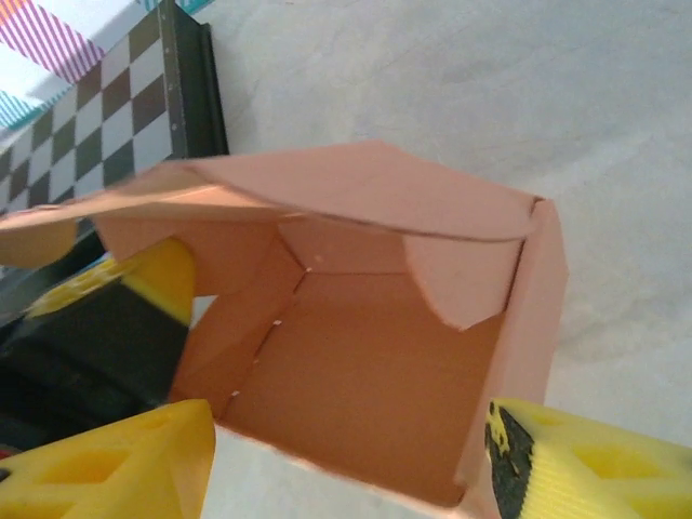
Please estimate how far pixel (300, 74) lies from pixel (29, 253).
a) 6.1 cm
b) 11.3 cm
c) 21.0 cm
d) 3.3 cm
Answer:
c
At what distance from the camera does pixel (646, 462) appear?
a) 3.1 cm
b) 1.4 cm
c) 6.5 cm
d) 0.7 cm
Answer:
c
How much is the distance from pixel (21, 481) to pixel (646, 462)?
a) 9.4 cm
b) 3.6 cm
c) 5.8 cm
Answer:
a
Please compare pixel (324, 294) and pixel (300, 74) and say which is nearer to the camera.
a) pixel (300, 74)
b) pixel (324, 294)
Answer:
b
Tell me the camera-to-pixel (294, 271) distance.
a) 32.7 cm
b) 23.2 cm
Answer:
b
